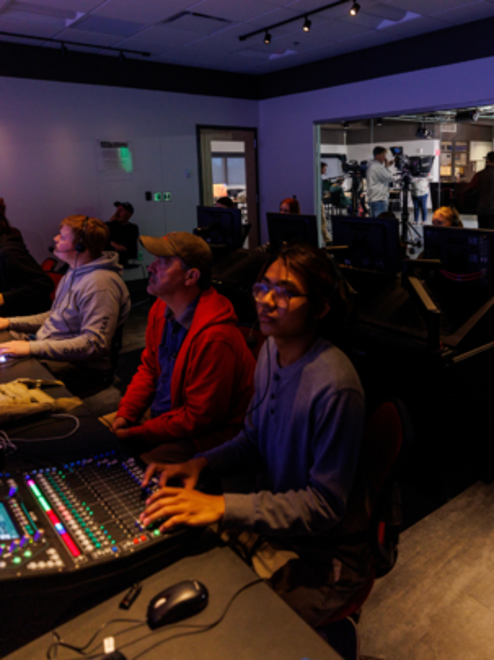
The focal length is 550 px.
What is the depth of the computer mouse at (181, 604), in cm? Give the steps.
Edges: (146, 616), (208, 591)
Physical size ≈ 12.0 cm
Apparent size = sqrt((208 - 146)^2 + (616 - 591)^2) = 67 px
Distance from the camera = focal length * physical size / apparent size = 550 * 12.0 / 67 = 98.5 cm
